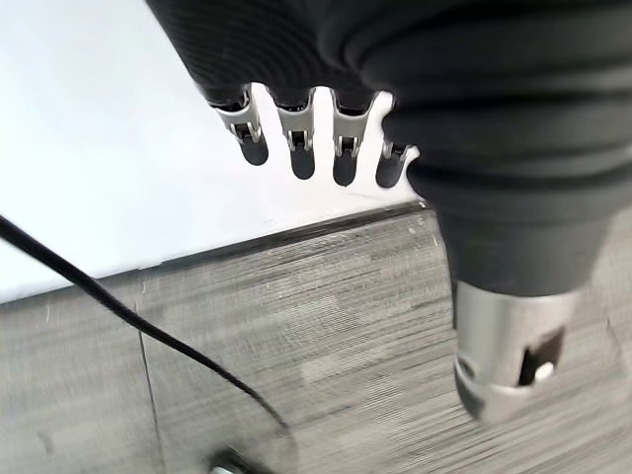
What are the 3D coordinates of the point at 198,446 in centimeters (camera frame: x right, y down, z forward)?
(-19.2, 30.7, 49.5)

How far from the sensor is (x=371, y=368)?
1.841 ft

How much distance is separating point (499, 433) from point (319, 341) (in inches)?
14.46

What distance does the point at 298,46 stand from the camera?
69 mm

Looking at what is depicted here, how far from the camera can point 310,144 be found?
0.578 ft

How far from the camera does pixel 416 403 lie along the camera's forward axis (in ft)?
1.825

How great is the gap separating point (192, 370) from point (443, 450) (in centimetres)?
45.8

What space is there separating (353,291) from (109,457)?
18.42 inches

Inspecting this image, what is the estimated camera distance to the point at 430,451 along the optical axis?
0.541m

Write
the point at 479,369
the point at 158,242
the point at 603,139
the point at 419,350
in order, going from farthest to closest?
the point at 419,350
the point at 158,242
the point at 479,369
the point at 603,139

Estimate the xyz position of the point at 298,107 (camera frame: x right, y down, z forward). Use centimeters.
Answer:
(-1.0, -6.5, 13.9)

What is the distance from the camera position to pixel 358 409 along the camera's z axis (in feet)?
1.778

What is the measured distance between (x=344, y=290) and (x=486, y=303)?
530 millimetres

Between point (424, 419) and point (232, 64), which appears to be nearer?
point (232, 64)

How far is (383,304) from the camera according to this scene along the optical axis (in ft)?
1.944

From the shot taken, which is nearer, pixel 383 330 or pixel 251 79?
pixel 251 79

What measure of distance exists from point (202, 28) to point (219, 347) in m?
0.537

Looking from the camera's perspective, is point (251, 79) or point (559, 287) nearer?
point (559, 287)

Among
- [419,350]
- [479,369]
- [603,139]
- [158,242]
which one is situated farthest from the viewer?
[419,350]

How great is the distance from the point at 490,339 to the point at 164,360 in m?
0.566

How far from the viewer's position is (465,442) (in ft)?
1.810

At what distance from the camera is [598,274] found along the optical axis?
0.652m

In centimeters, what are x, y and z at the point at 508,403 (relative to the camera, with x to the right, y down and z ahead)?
(4.7, 3.7, 7.7)
